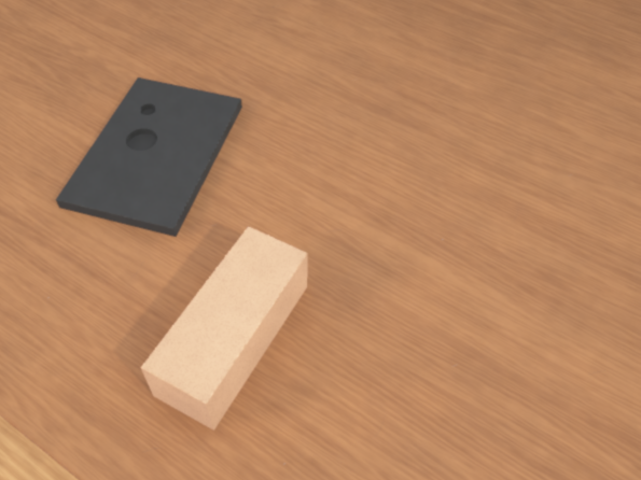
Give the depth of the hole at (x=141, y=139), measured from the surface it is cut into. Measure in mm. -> 8
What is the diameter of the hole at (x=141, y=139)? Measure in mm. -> 35
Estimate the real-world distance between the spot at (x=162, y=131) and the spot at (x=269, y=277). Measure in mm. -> 264
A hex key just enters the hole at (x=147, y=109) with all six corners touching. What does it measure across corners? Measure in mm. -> 19
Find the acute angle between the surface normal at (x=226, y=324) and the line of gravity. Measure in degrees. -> 0
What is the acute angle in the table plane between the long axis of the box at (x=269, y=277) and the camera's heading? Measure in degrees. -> 26
